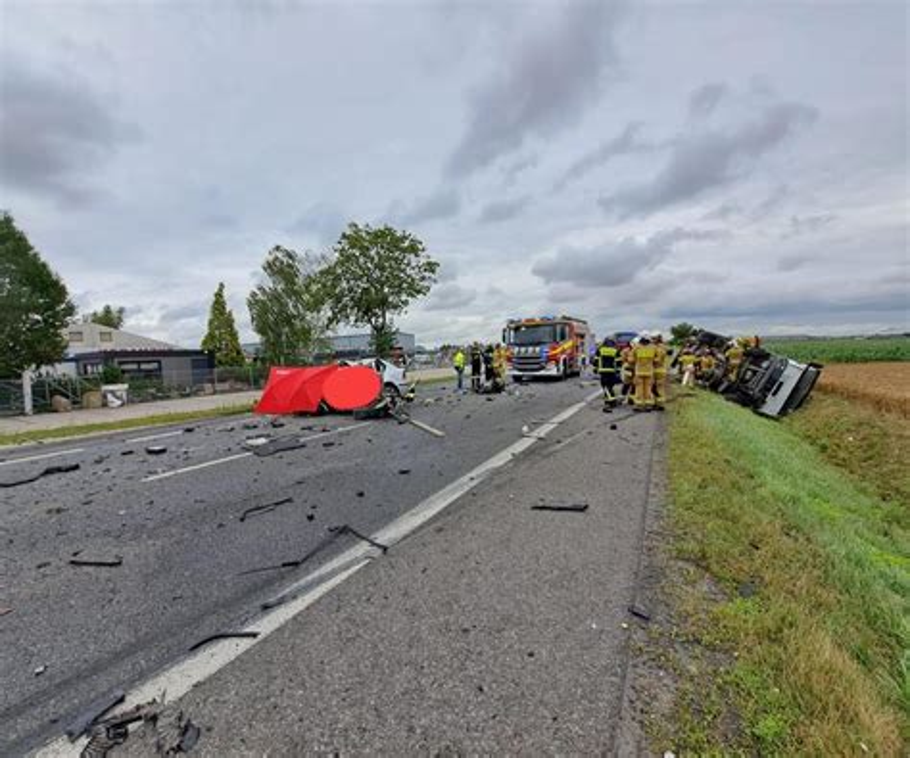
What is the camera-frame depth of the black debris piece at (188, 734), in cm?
189.4
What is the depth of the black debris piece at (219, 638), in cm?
261.1
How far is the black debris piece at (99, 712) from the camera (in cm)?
208.2
